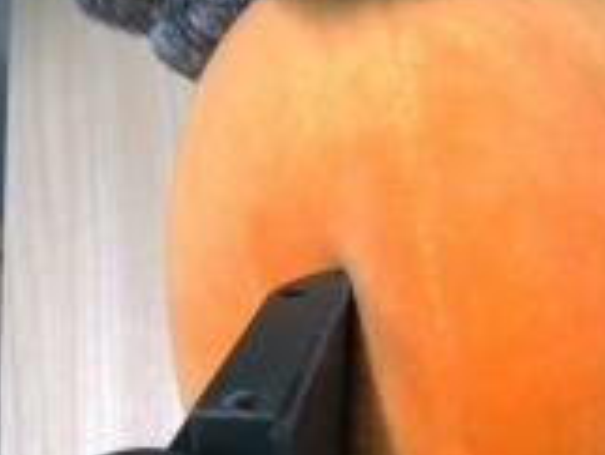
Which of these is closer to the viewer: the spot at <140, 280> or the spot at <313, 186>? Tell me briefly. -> The spot at <313, 186>.
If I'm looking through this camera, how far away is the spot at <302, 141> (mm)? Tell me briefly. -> Around 96 millimetres.
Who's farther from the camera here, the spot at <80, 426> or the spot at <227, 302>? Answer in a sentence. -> The more distant is the spot at <80, 426>.
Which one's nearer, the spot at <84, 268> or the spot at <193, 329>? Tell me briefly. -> the spot at <193, 329>
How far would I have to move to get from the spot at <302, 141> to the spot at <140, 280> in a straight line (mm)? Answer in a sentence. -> It comes to 154 millimetres.
